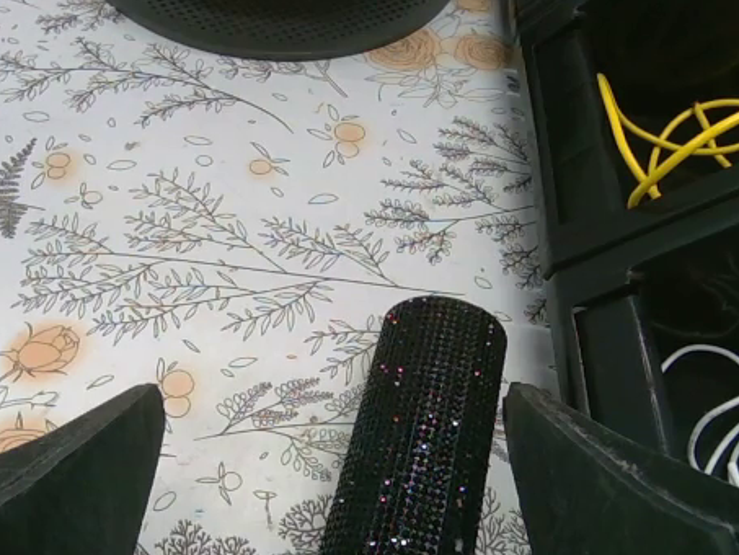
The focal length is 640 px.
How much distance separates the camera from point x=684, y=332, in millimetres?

211 mm

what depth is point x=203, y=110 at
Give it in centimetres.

27.1 cm

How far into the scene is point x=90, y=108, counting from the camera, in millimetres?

264 mm

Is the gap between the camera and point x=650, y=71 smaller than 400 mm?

Yes

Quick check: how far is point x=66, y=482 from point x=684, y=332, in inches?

7.5 in

